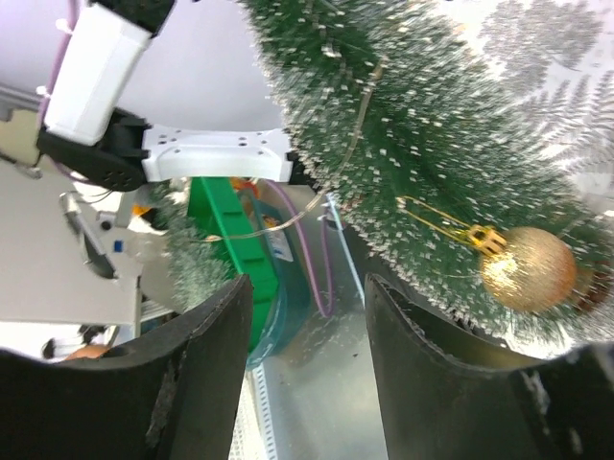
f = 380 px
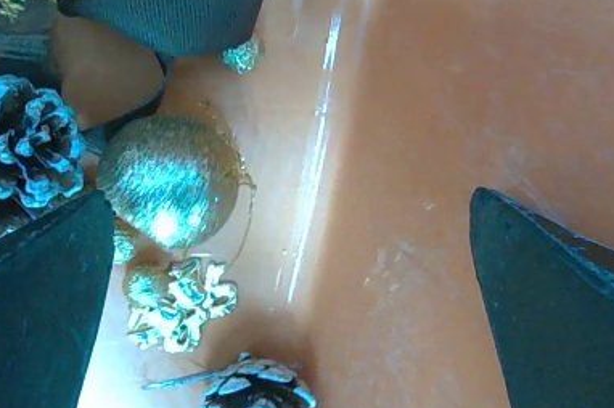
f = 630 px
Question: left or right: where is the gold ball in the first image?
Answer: Right.

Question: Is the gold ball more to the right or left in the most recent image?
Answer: Left.

